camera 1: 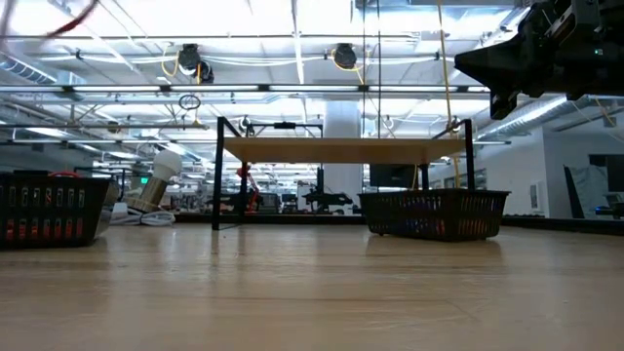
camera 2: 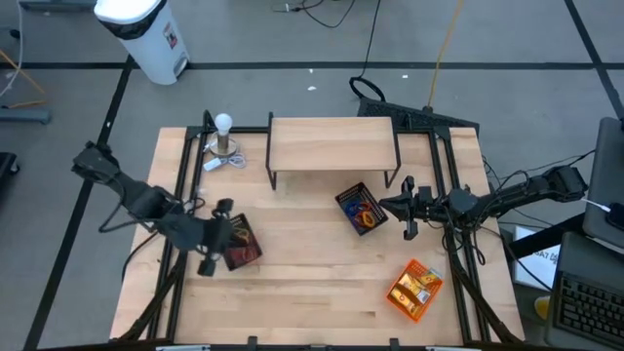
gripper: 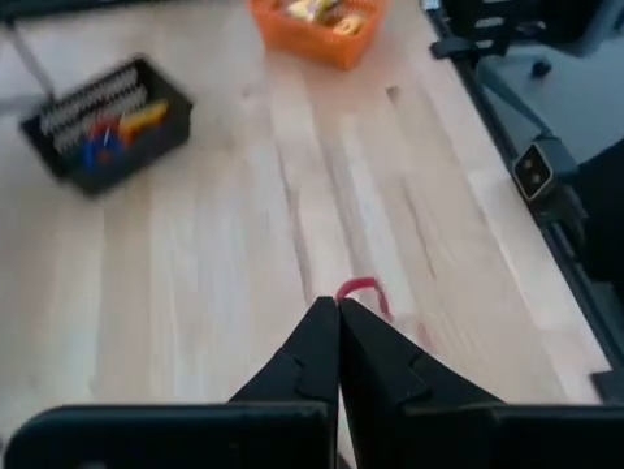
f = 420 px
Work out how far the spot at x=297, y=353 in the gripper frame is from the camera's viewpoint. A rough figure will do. 3 in
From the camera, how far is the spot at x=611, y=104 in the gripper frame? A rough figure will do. 64 in
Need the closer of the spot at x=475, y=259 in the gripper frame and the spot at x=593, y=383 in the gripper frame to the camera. The spot at x=593, y=383 in the gripper frame
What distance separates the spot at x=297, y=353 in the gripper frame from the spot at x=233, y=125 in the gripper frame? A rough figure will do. 17 in
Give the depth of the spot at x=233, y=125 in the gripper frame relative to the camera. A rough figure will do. 19 in
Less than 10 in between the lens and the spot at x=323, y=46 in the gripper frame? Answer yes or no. No
